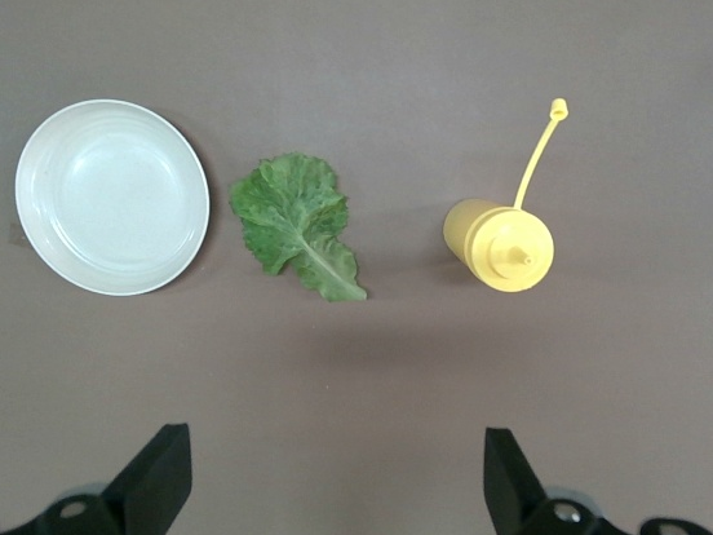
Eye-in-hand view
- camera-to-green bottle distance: no green bottle in this image
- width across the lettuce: 10.9 centimetres
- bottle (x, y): (501, 244)
